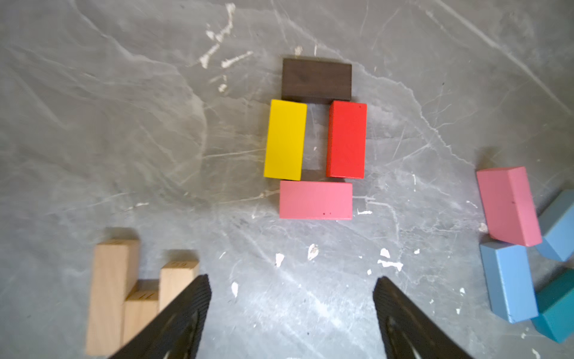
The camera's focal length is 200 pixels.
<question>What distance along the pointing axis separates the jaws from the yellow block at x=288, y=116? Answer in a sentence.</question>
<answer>The yellow block at x=288, y=116 lies ahead of the gripper tips, along the gripper axis, by 10.5 centimetres.</answer>
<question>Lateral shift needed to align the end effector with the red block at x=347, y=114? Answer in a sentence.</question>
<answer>The side-to-side move that centers the gripper on the red block at x=347, y=114 is 5.0 centimetres to the right.</answer>
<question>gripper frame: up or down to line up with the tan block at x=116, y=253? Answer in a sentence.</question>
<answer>In the end effector's frame, pointing straight at the tan block at x=116, y=253 requires the gripper to move down.</answer>
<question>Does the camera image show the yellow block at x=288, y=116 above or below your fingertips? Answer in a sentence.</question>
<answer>In the camera image, the yellow block at x=288, y=116 is above the fingertips.</answer>
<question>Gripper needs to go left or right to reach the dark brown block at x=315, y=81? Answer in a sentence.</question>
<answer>The dark brown block at x=315, y=81 is positioned to the gripper's right.</answer>
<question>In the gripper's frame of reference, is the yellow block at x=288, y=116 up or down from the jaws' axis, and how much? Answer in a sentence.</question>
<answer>The TCP, moving up or down in the end effector's frame to center on the yellow block at x=288, y=116, needs to go 5.3 centimetres up.</answer>
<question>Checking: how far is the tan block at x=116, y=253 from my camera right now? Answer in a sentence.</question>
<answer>In this image, the depth of the tan block at x=116, y=253 is roughly 15.1 centimetres.</answer>
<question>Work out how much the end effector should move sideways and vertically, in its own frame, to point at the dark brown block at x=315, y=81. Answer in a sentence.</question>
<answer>To center the dark brown block at x=315, y=81 on the tool axis, the gripper moves 2.3 centimetres to the right and 7.6 centimetres up.</answer>
